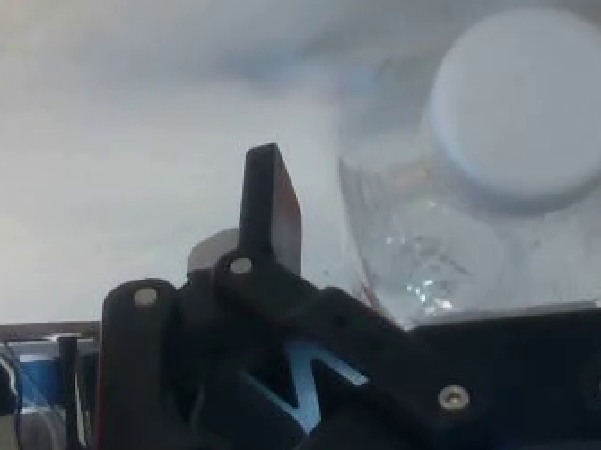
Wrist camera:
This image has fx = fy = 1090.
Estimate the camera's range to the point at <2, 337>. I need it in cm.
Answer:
143.8 cm
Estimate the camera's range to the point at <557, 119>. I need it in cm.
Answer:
18.4 cm
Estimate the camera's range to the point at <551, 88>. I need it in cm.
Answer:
18.4 cm
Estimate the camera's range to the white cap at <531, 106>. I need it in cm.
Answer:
18.5 cm
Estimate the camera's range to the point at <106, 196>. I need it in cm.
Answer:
36.4 cm
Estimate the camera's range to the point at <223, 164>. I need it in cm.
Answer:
33.1 cm
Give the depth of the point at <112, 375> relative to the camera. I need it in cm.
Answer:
15.9 cm
